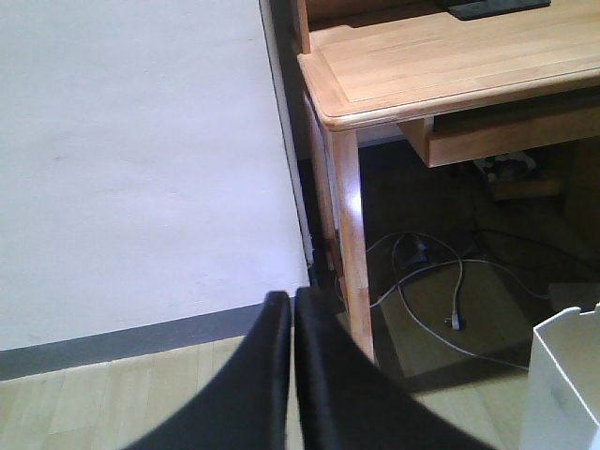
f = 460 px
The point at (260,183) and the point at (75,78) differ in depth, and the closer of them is the point at (75,78).
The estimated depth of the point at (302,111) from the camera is 1.218 metres.
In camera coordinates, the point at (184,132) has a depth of 0.933 metres.
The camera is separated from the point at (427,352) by 1.184 metres.
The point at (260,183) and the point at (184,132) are 0.197 metres apart.
